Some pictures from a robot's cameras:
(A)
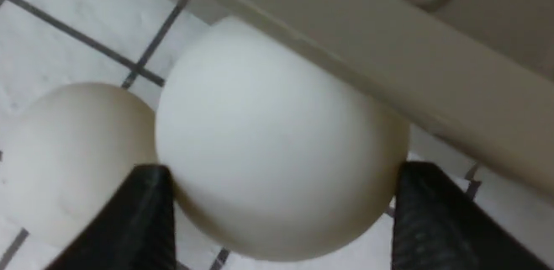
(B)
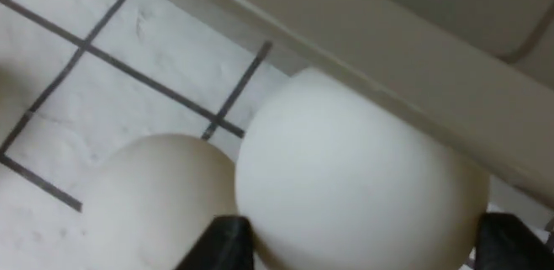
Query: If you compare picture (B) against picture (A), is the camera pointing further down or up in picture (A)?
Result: down
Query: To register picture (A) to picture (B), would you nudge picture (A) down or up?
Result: down
